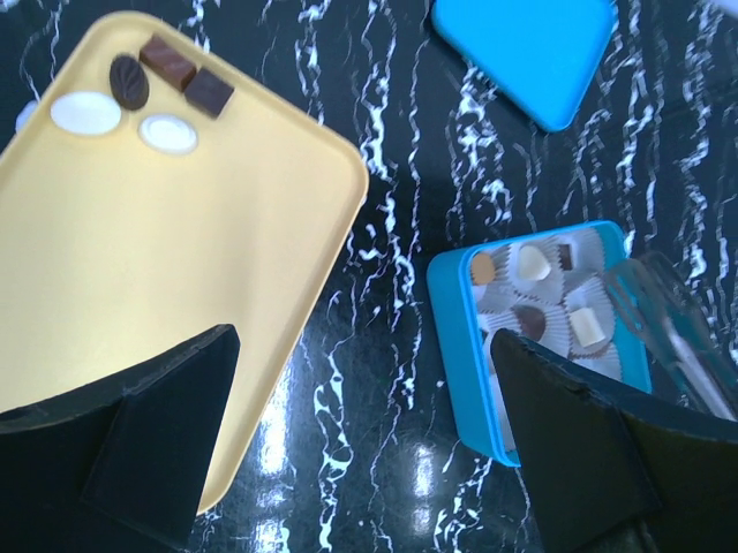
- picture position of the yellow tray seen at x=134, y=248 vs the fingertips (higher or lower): higher
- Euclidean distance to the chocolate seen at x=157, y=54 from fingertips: 279 mm
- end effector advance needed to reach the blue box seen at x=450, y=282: 156 mm
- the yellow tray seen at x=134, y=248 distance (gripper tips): 233 mm
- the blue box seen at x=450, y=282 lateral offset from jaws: right 66 mm
